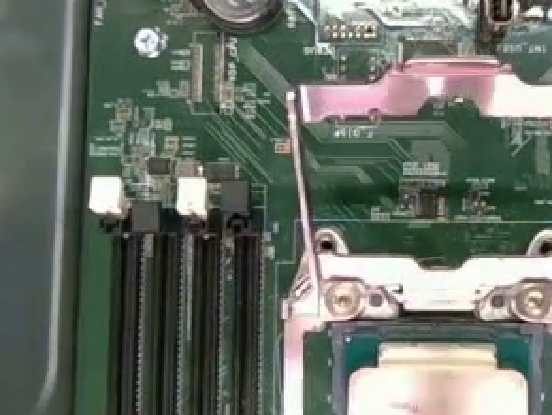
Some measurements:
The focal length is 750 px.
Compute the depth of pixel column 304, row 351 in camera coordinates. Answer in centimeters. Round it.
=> Around 19 cm
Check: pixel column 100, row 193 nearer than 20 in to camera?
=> Yes
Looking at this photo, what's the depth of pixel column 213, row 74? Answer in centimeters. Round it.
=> Around 19 cm
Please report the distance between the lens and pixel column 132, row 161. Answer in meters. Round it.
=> Around 0.20 m
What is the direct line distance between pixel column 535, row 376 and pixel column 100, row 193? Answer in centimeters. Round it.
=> Around 11 cm
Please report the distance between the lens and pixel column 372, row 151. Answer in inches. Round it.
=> Around 7 in
